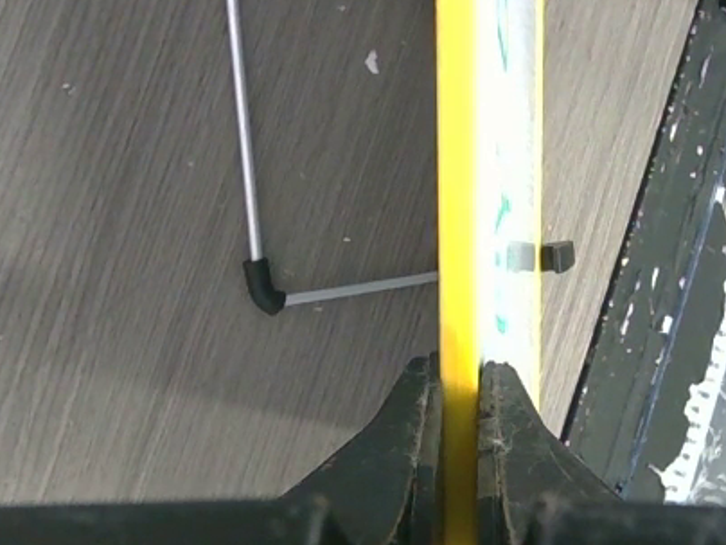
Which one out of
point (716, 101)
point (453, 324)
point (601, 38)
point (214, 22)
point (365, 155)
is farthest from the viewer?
point (716, 101)

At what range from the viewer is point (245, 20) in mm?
335

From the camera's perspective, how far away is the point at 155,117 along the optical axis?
0.323m

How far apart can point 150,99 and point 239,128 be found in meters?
0.037

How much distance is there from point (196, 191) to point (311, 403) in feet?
0.360

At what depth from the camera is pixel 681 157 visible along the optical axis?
47.0 centimetres

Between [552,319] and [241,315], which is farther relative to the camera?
[552,319]

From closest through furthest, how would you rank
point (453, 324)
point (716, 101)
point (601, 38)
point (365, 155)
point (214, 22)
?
1. point (453, 324)
2. point (214, 22)
3. point (365, 155)
4. point (601, 38)
5. point (716, 101)

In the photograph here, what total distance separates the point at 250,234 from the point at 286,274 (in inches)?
0.97

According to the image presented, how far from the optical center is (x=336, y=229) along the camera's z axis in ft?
1.194

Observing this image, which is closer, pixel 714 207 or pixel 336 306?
pixel 336 306

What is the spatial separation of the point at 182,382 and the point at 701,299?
1.108ft

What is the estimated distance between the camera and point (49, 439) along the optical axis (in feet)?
1.037

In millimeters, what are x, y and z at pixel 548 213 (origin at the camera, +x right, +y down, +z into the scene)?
(104, -33, 424)

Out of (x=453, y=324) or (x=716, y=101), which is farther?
(x=716, y=101)

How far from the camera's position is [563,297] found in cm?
43.4

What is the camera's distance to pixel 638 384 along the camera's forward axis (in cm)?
47.1

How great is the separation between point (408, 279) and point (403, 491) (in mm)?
301

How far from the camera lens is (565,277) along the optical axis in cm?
43.3

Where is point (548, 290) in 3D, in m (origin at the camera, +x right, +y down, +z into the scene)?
(0.105, 0.010, 0.428)

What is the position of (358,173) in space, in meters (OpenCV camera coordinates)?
(-0.001, -0.046, 0.366)

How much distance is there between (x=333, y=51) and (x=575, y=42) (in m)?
0.150

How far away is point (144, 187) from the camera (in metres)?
0.324
